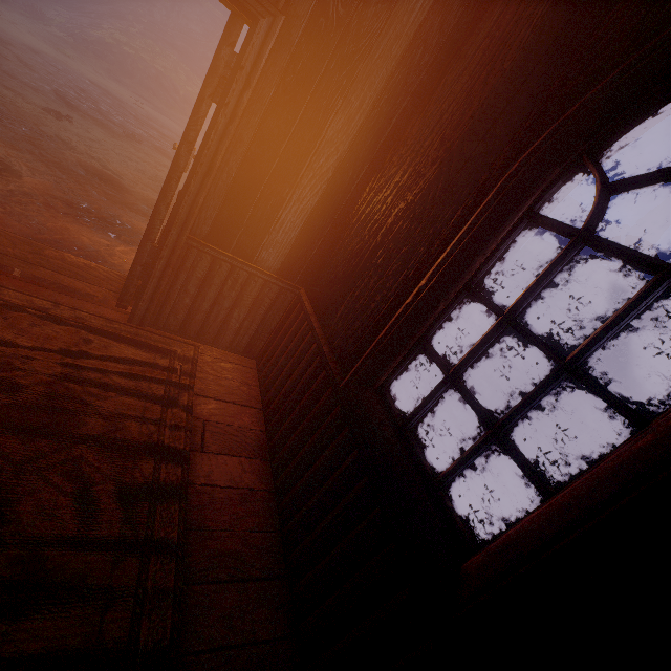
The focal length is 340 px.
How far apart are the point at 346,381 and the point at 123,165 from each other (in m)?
9.73

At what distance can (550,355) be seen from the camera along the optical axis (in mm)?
1149

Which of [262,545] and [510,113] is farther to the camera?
[262,545]

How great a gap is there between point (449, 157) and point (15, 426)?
2.67m

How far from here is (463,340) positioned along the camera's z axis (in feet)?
38.0

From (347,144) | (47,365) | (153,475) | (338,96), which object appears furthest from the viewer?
(347,144)

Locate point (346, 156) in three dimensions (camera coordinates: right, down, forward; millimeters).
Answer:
(82, -1324, 2484)

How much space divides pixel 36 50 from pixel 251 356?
19.0m

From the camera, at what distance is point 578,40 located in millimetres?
1484

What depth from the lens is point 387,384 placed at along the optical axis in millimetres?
1774

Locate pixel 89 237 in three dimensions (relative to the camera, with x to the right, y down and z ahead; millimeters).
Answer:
(-3721, -1484, 5078)

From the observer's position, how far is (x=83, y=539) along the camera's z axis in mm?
1421

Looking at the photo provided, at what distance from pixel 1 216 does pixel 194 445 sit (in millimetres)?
4601

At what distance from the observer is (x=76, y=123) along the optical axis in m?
8.98

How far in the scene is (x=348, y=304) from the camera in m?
2.30

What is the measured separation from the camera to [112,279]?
292cm

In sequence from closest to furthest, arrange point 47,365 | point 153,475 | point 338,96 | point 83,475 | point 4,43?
1. point 83,475
2. point 153,475
3. point 47,365
4. point 338,96
5. point 4,43

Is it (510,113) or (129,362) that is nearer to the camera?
(510,113)

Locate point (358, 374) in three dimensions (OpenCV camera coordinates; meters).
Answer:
(0.12, 0.21, 1.83)

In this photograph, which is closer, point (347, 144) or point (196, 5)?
point (347, 144)

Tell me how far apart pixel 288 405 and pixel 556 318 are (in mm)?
18364

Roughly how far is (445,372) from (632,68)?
125 centimetres

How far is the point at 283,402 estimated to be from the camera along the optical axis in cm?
251
